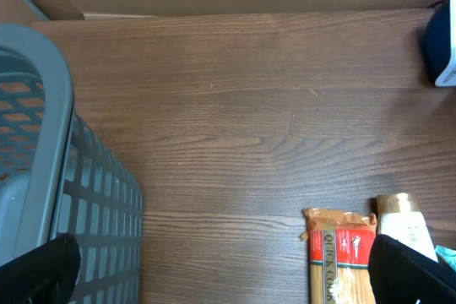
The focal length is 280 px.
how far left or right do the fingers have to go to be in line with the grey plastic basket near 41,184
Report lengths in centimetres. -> 9.5 centimetres to the left or so.
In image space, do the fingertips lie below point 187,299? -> No.
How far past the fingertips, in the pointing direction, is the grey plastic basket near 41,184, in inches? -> The grey plastic basket near 41,184: 2.1 inches.
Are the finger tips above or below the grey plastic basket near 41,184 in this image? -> The finger tips appear below the grey plastic basket near 41,184 in the image.
